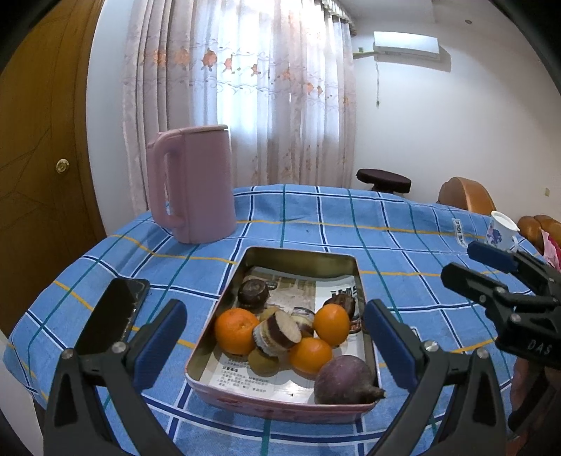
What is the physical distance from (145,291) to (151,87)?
33.37 inches

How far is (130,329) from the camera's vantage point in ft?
0.66

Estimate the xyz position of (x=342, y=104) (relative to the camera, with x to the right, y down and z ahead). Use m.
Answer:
(0.725, -1.454, 1.880)

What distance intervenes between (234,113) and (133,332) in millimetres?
1226

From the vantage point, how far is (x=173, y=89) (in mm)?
711

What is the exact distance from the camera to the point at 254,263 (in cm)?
29.7

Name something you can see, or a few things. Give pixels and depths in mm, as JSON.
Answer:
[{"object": "curtain", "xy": [245, 88], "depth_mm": 1029}]

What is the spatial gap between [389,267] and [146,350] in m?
0.35

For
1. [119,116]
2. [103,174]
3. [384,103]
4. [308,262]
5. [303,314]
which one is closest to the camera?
[303,314]

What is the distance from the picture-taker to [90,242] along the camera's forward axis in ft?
2.35

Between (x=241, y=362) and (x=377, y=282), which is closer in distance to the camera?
(x=241, y=362)

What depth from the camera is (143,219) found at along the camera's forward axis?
419mm

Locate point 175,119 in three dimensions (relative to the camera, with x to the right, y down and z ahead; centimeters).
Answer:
(-44.9, -54.6, 79.0)

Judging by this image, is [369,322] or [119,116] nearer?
[369,322]

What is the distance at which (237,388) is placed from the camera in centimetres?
15.8

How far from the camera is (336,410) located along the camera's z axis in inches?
4.32

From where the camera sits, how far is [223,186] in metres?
0.38

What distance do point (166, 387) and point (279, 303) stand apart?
166 millimetres
